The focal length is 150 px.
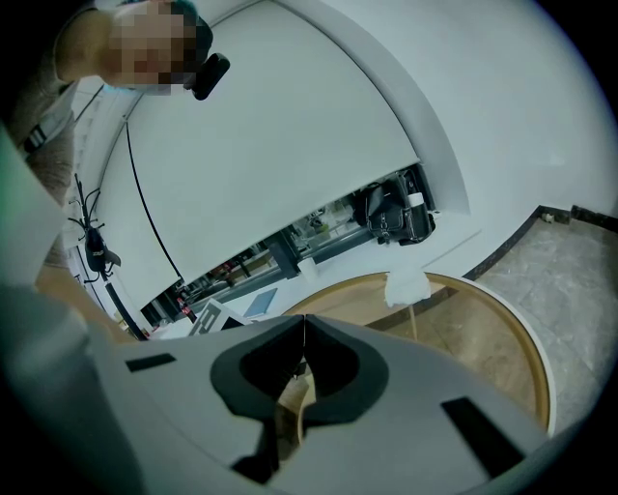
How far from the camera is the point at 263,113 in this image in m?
0.559

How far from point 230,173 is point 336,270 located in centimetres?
72.9

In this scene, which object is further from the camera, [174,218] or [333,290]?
[174,218]

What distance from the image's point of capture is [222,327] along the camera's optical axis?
117 mm

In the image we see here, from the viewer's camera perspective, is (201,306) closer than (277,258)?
No

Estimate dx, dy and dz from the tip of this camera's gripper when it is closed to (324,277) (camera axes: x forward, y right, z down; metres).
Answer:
(0.571, 0.093, 0.097)

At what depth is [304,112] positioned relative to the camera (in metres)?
0.547

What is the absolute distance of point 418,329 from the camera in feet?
0.659

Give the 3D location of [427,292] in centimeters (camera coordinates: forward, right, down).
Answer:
(23.1, 23.6, 9.0)

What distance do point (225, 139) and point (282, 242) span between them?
0.652 metres

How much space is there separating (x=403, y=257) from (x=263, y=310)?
65.1 centimetres

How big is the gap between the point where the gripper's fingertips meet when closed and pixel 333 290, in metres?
0.370

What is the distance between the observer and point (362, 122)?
1.756 feet

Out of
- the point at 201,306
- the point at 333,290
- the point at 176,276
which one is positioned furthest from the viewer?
the point at 201,306

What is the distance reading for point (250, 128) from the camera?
1.922 ft

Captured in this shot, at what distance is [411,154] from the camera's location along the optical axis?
1.805 ft

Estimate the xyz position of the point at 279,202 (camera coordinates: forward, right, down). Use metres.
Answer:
(0.683, -0.131, -0.211)

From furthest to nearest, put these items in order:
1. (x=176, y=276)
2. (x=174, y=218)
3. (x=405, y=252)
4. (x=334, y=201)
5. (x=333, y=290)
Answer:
(x=176, y=276)
(x=174, y=218)
(x=334, y=201)
(x=405, y=252)
(x=333, y=290)

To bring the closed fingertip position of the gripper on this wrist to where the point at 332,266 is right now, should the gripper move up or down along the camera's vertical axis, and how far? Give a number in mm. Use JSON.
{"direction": "down", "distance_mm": 50}

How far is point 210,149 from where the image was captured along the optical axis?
0.630 meters

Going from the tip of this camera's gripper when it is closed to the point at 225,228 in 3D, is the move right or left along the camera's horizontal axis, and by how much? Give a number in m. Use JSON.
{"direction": "left", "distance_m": 0.446}

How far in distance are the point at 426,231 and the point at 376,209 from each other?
0.245 meters

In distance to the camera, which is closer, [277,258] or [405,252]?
[405,252]

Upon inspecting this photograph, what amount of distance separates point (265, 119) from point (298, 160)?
0.288 meters

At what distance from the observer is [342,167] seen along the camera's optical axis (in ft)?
1.997

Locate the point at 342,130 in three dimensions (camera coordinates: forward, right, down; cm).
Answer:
(55.7, 16.4, -53.5)

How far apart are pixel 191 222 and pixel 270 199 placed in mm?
554
